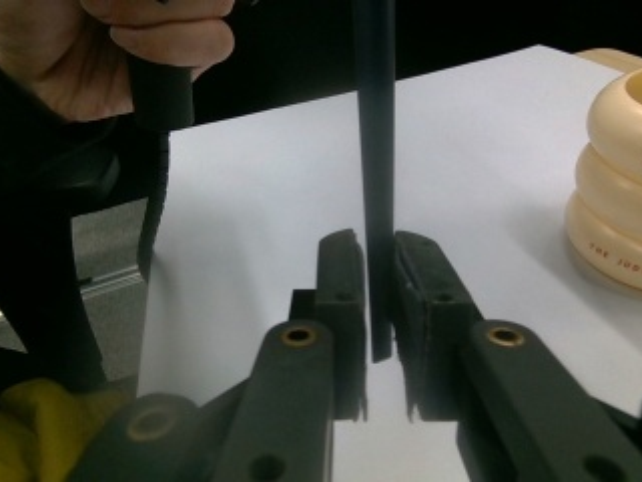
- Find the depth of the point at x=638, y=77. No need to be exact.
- The camera is 0.23 m from the point at x=638, y=77.
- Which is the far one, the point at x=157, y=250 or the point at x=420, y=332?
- Looks like the point at x=157, y=250.
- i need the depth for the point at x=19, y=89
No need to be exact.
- Its depth is about 0.20 m.
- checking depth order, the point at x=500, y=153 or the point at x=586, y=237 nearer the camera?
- The nearer one is the point at x=586, y=237.
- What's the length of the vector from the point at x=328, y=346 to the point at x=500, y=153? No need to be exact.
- Approximately 0.35 m.
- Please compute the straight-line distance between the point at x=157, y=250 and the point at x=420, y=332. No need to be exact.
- It comes to 0.31 m.
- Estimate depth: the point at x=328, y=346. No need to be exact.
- It's about 0.07 m away.
